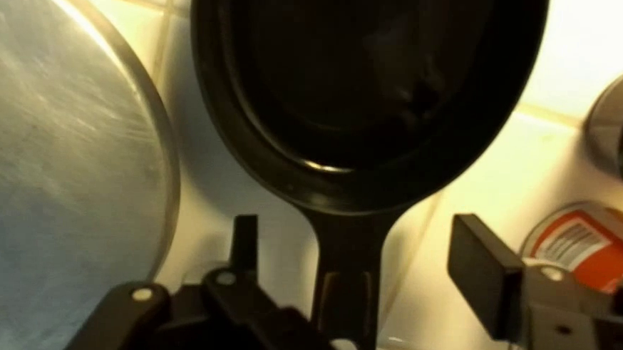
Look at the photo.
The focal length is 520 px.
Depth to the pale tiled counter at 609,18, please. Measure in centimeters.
18.4

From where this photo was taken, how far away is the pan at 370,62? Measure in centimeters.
16.6

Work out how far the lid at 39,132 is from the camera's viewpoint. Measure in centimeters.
15.2

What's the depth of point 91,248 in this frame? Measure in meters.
0.170

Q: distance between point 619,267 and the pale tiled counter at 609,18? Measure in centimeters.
8.2

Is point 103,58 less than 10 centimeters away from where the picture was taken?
no

